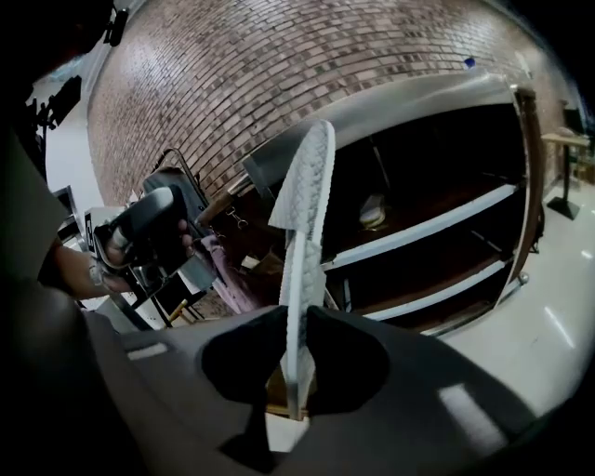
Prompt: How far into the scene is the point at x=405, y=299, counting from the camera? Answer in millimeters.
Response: 430 mm.

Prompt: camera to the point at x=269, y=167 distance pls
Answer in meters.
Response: 0.255 m.

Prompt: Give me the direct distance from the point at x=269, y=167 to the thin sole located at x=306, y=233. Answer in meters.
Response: 0.210 m.

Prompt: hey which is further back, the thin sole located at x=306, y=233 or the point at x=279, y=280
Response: The point at x=279, y=280.

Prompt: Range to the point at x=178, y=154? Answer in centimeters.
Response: 50.2 cm.

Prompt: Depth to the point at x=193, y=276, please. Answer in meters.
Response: 0.460 m.

